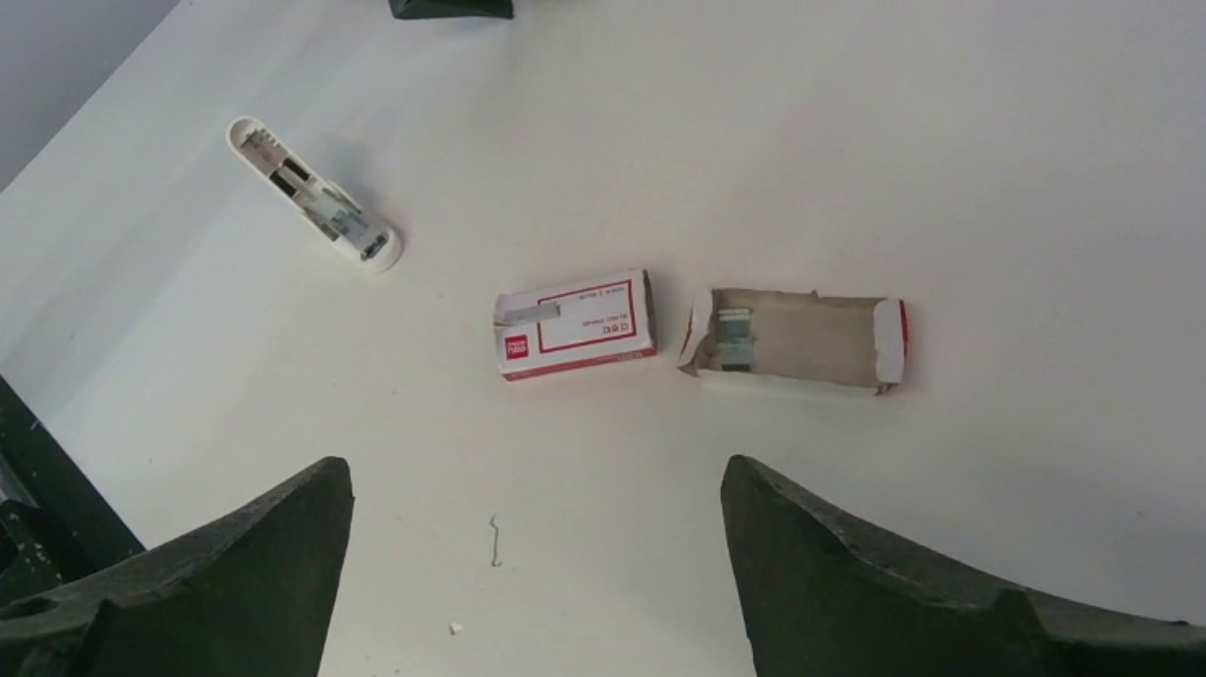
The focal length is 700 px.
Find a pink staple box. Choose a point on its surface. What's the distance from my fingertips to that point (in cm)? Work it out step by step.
Where the fingertips would meet: pixel (536, 470), depth ≈ 14.9 cm
Pink staple box: pixel (575, 325), depth ≈ 29.5 cm
Forward = object depth − fingertip depth = 29.5 − 14.9 = 14.6 cm
Right of the fingertips ≈ 1.5 cm
Down from the fingertips ≈ -4.4 cm
Straight-line distance = √(forward² + right² + down²) = √(14.6² + 1.5² + (-4.4)²) = 15.3 cm
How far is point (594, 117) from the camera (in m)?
0.369
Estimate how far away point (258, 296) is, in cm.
40.3
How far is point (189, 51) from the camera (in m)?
0.571
